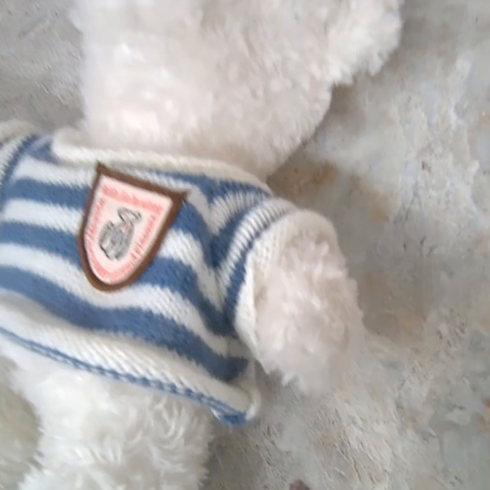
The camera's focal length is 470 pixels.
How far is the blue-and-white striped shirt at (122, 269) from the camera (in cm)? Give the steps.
True size ≈ 7.0 cm
Edge pixels: (100, 374), (147, 155)
Size in the image = √((147 - 100)² + (374 - 155)²) = 224 px
Distance from the camera = focal length · true size / size in the image = 470 · 7.0 / 224 = 14.7 cm
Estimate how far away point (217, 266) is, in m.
0.152
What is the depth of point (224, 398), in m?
0.147
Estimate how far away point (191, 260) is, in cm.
14.6
